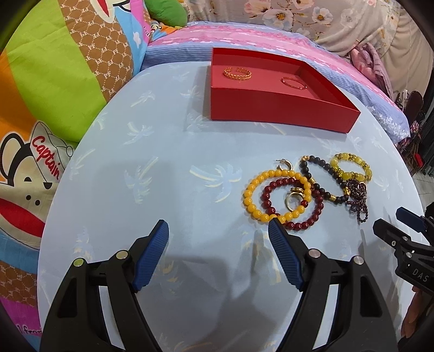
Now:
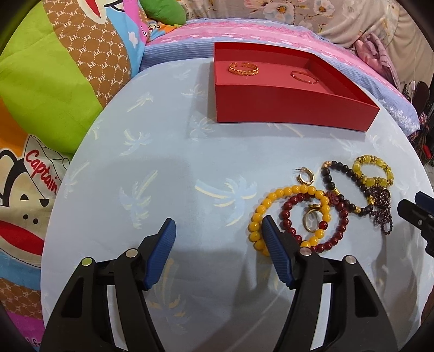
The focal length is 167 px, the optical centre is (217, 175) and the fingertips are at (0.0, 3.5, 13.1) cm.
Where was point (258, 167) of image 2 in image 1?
[244, 157]
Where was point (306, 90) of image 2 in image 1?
[293, 95]
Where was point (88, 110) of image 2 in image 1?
[93, 104]
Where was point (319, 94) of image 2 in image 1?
[305, 99]
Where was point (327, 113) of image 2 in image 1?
[309, 115]
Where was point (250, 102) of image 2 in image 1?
[240, 104]
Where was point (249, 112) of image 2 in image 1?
[239, 112]
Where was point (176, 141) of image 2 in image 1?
[174, 134]
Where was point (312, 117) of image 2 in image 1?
[295, 118]
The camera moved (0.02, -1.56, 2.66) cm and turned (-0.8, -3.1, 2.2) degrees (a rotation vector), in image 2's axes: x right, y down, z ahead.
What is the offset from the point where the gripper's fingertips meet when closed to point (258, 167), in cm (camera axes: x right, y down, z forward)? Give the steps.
In image 1: (244, 157)
Lens distortion: small
Corrected for the turn = (244, 157) rotated by (0.8, 3.1, -2.2) degrees = (253, 153)
Parallax in y = 153 - 167 = -14 px
Pixels from centre = 153 - 175 = -22 px
Depth = (focal length · move down - pixels from centre · move ahead) / parallax = (167 · (-1.56) - (-22) · 2.66) / (-14) = (-260.52 - (-58.52)) / (-14) = -202 / (-14) = 14.4 cm
Right of the camera ≈ 3.7 cm
Down from the camera ≈ -0.8 cm
From the fingertips = (right, down, depth) - fingertips = (3.7, -0.8, 14.4) - (0.0, 3.5, 13.1) = (3.7, -4.3, 1.3) cm
Is that point where the fingertips would close? no
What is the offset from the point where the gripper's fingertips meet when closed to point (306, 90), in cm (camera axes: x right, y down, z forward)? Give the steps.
In image 1: (293, 95)
Lens distortion: too large to triangulate
Estimated depth ≈ 13.8 cm
Right of the camera ≈ 9.3 cm
Down from the camera ≈ -8.9 cm
From the fingertips = (right, down, depth) - fingertips = (9.3, -8.9, 13.8) - (0.0, 3.5, 13.1) = (9.3, -12.4, 0.7) cm
Is that point where the fingertips would close? no
